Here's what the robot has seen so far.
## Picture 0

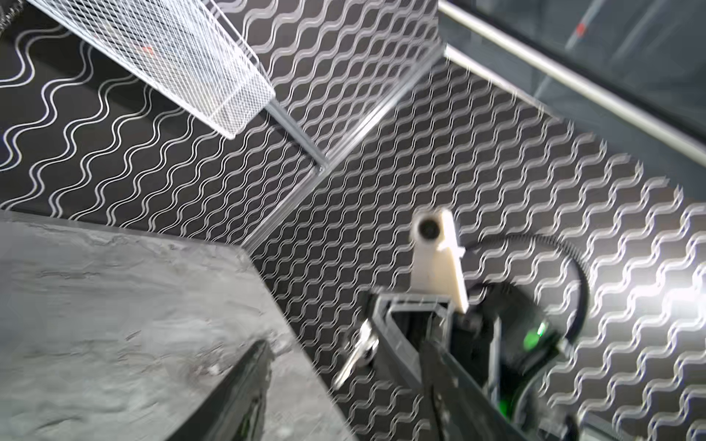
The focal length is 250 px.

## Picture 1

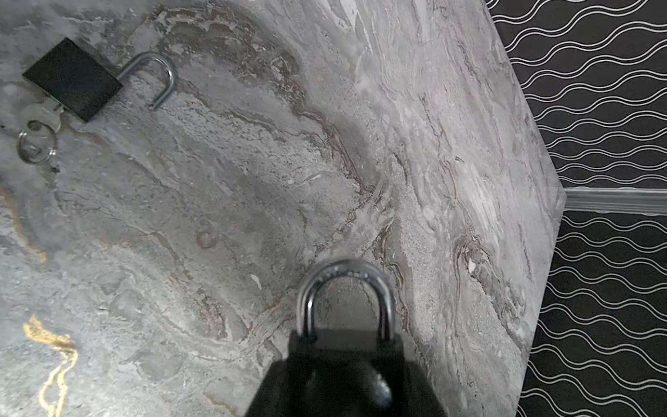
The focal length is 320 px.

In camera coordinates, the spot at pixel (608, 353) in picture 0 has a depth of 52.9 centimeters.
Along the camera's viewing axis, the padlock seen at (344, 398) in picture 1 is 7.8 centimeters out.
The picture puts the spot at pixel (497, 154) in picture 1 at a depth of 49.4 centimeters.
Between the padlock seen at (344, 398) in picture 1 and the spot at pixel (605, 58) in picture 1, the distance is 63.5 centimeters.
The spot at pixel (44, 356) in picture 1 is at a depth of 18.6 centimeters.
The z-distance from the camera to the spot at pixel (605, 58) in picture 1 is 47.5 centimeters.
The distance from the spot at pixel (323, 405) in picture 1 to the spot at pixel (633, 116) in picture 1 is 71.5 centimeters.
